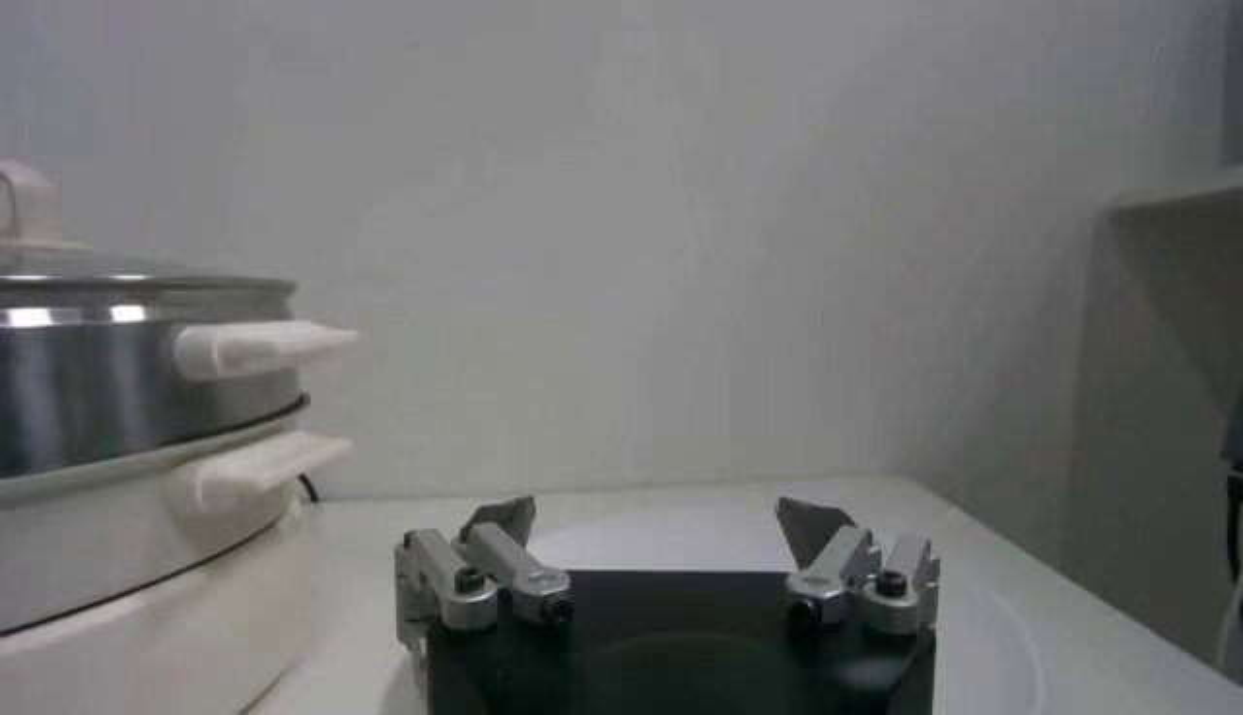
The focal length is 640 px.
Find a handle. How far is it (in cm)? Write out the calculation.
Pixel: (222, 350)
Endpoints: (173, 354), (344, 344)
Apparent size = √((344 − 173)² + (354 − 344)²) = 171 px
Actual size ≈ 7.8 cm
Depth = focal length × actual size ÷ apparent size = 640 × 7.8 ÷ 171 = 29.2 cm
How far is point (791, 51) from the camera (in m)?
0.638
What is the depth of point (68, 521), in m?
0.243
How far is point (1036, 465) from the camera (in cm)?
70.0
